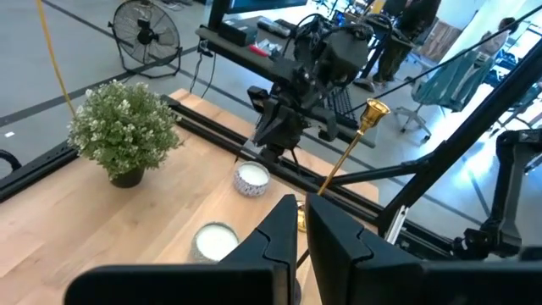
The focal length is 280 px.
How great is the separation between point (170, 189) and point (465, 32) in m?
4.69

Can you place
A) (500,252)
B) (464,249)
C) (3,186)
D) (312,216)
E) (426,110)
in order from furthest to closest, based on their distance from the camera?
1. (426,110)
2. (464,249)
3. (500,252)
4. (3,186)
5. (312,216)

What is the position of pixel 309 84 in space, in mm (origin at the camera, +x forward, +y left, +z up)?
(435, -58, 113)

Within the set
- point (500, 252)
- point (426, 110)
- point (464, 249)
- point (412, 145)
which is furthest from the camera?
point (426, 110)

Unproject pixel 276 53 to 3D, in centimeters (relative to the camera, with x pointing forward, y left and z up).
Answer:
(108.7, -1.3, 40.3)

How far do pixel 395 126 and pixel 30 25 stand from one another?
4.04 meters

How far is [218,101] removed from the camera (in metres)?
2.58

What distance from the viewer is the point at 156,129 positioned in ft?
1.59

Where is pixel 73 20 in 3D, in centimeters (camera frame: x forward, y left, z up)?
(280.9, 207.2, 139.4)

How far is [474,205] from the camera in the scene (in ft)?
8.98

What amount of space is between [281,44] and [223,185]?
917 mm

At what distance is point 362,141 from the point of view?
100.7cm

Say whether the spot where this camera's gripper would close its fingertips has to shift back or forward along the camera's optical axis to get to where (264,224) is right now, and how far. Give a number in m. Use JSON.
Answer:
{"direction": "back", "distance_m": 0.032}

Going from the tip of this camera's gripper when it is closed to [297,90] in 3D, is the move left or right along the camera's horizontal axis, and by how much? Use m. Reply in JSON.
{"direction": "right", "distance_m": 0.029}

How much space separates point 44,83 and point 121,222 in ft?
6.81

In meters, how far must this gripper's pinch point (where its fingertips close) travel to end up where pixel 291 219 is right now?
0.03

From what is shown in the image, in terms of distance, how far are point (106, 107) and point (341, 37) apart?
40.3cm

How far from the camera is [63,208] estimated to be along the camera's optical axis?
0.50m

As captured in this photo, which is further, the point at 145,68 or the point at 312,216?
the point at 145,68

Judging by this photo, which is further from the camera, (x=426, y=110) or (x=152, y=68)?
(x=426, y=110)

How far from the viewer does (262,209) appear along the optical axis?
47.0 cm

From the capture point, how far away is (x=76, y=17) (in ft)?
9.46

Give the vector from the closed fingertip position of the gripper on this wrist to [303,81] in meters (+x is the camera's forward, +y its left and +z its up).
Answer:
(0.313, -0.037, 0.132)

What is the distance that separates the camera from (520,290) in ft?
0.12

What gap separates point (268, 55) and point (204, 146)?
47.7 centimetres

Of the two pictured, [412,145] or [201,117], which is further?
[412,145]

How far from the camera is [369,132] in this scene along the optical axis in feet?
3.46
